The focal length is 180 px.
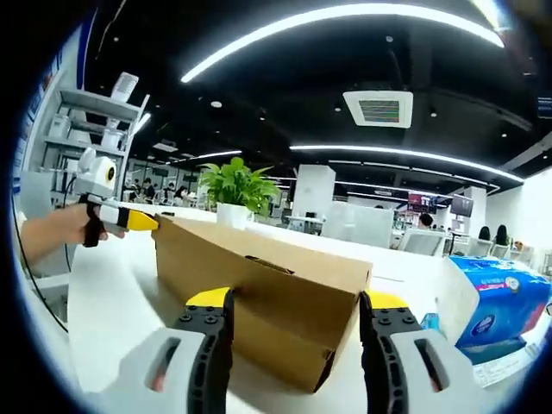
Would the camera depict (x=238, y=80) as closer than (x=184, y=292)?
No

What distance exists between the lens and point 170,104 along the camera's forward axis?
264.7 cm

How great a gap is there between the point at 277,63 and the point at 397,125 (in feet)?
6.704

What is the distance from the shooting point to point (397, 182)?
15.519 feet

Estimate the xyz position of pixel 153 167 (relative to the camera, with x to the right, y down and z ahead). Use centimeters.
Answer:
(-439.4, -137.1, 450.6)

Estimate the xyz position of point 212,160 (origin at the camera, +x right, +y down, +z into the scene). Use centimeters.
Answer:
(-239.5, -152.3, 508.1)

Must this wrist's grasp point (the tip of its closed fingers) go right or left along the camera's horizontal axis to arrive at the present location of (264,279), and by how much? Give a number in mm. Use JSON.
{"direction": "left", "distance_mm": 29}

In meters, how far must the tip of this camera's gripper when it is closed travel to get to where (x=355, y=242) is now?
1.059

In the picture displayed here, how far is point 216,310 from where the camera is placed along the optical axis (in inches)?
3.15

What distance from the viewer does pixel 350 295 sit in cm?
9.2

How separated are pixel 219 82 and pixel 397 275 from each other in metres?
3.166

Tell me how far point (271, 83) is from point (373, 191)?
4.057 metres

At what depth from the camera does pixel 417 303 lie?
26.5cm

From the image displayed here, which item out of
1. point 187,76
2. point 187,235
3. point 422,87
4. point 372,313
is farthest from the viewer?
point 187,76

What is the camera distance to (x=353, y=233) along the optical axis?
1.124 m

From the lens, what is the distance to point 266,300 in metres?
0.115

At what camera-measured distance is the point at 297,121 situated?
10.521 feet

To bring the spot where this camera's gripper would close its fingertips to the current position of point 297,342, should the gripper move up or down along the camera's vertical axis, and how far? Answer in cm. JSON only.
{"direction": "down", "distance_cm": 4.1}

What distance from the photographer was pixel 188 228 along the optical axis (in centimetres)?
16.9

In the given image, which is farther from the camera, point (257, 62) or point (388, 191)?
point (388, 191)

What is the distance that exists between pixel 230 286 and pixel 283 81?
2793 mm

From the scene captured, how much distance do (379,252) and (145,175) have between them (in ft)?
20.892

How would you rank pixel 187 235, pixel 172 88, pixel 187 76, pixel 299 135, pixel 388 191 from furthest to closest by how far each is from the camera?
1. pixel 388 191
2. pixel 299 135
3. pixel 172 88
4. pixel 187 76
5. pixel 187 235

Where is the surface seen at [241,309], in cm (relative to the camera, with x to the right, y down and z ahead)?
(-3.8, 7.7, 12.3)

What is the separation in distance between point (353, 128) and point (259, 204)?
120.61 inches

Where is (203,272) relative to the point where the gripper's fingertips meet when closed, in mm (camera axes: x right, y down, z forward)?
(-93, 3, 21)

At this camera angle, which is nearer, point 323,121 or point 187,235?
point 187,235
